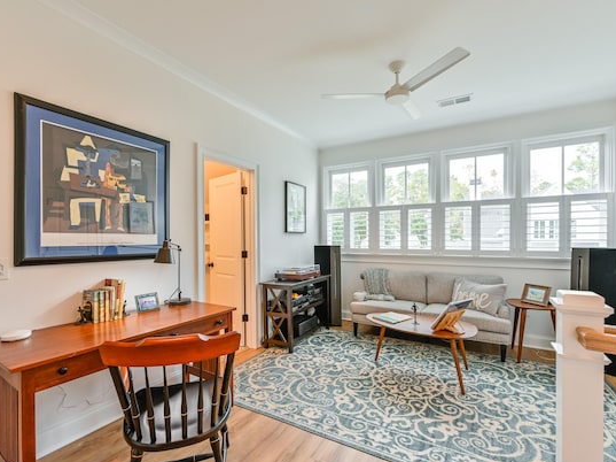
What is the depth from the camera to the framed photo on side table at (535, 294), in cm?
333.8
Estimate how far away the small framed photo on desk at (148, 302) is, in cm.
232.0
